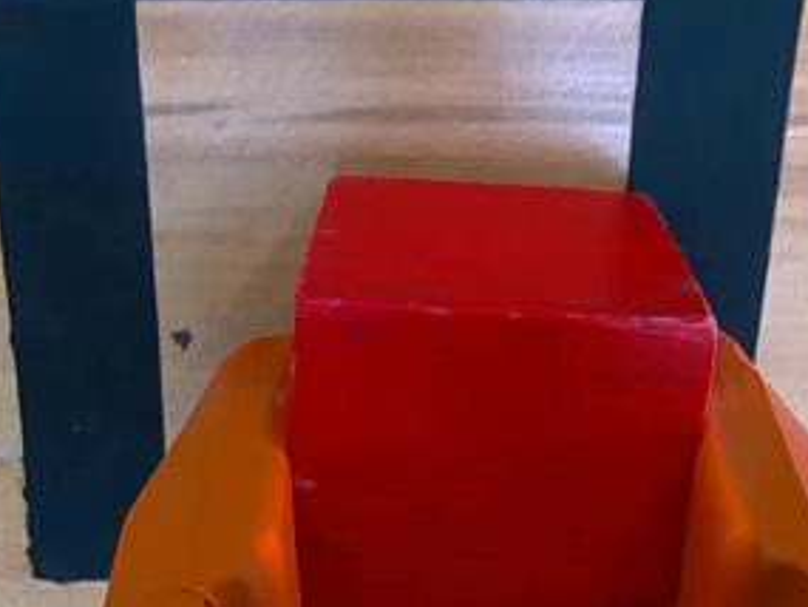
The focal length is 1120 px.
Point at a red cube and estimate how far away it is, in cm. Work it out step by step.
Pixel: (506, 341)
Edge pixels: (289, 402), (702, 431)
Size in the image = √((702 - 289)² + (431 - 402)²) = 414 px
True size ≈ 4.0 cm
Depth = focal length · true size / size in the image = 1120 · 4.0 / 414 = 10.8 cm
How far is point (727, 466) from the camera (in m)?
0.106
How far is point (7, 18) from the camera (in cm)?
13.7
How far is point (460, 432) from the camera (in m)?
0.109
